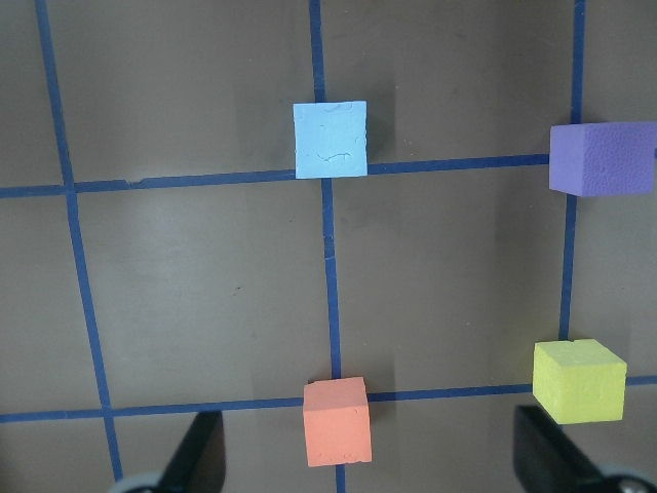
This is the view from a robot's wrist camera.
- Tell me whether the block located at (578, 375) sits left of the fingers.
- no
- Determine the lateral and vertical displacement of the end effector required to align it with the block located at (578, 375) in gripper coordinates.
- right 21.4 cm; down 9.0 cm
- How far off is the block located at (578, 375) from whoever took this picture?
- around 43.6 cm
